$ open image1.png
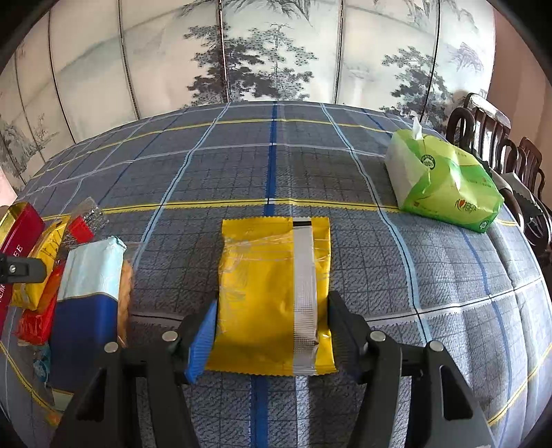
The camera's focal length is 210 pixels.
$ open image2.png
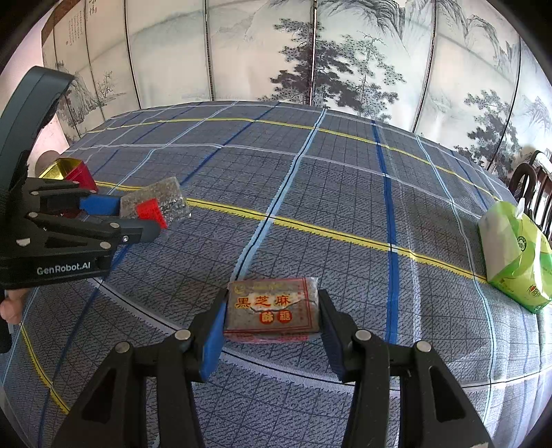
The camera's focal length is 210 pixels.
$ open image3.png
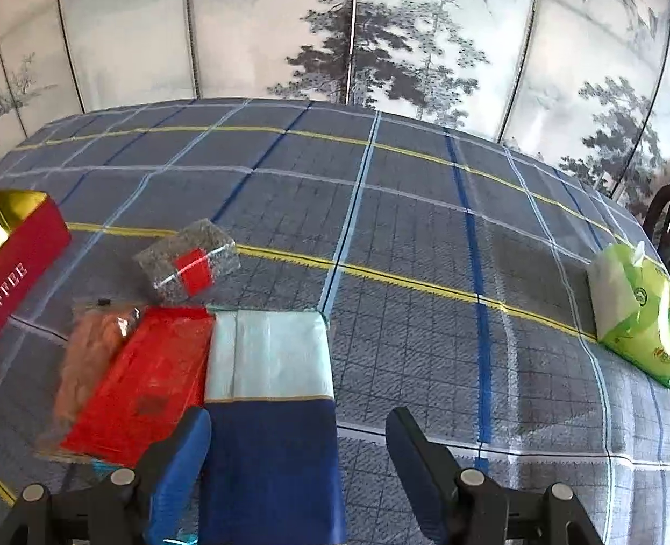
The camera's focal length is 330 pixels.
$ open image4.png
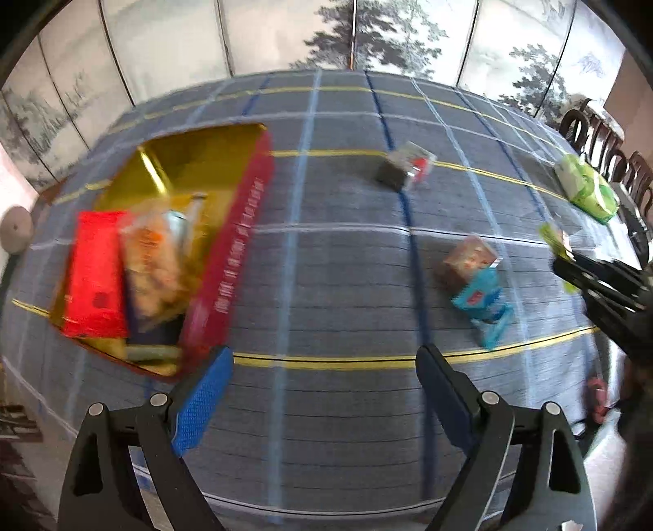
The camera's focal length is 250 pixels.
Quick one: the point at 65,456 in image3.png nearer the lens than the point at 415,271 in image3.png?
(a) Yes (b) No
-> (a) Yes
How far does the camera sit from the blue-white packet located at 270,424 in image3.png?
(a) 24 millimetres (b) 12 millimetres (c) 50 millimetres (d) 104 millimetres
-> (d) 104 millimetres
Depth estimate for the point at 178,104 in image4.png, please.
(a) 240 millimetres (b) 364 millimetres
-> (b) 364 millimetres
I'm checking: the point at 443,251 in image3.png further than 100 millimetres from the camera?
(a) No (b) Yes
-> (b) Yes
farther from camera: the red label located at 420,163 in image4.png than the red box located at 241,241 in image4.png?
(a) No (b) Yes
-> (b) Yes
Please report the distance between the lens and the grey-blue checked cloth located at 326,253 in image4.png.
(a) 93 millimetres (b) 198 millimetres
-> (b) 198 millimetres
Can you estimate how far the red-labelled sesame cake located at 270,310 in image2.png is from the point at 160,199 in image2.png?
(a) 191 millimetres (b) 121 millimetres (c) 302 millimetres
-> (b) 121 millimetres
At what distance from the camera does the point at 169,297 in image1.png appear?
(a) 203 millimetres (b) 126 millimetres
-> (b) 126 millimetres
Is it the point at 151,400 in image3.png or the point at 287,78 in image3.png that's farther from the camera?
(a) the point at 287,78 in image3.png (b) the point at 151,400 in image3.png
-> (a) the point at 287,78 in image3.png
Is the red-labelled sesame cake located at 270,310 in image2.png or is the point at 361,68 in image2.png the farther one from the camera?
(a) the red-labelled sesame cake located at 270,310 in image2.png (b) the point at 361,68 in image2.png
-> (b) the point at 361,68 in image2.png
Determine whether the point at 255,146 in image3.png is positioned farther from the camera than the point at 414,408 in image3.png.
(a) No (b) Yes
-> (b) Yes
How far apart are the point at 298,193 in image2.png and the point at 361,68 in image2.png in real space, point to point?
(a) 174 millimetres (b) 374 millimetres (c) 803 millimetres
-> (c) 803 millimetres
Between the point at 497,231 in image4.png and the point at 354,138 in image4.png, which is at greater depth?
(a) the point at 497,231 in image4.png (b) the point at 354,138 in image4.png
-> (b) the point at 354,138 in image4.png
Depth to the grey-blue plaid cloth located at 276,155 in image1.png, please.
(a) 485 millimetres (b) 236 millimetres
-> (b) 236 millimetres
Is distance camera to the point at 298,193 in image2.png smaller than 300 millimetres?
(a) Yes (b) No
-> (a) Yes
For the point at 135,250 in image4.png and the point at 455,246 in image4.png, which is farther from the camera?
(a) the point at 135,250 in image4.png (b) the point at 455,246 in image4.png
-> (b) the point at 455,246 in image4.png
